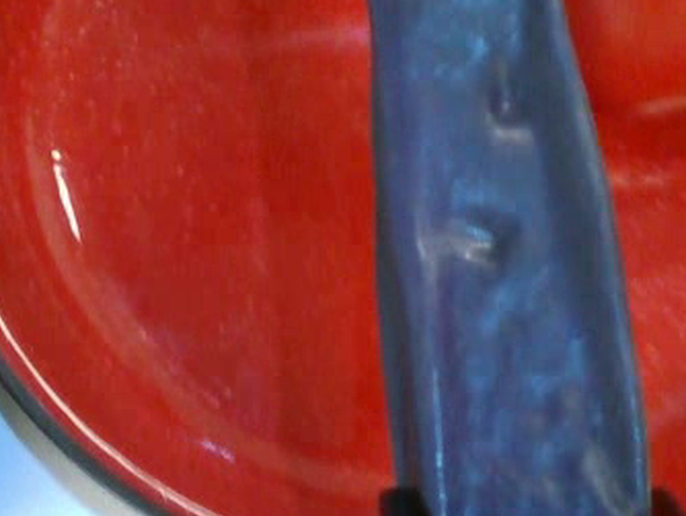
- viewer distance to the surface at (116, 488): 26.6 cm
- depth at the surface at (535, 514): 16.1 cm
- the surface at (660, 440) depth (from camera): 29.4 cm
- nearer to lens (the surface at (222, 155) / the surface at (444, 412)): the surface at (444, 412)
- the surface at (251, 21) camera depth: 32.3 cm
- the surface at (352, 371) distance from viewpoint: 29.8 cm
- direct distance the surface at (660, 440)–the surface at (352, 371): 7.4 cm
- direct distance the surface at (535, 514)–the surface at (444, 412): 1.8 cm
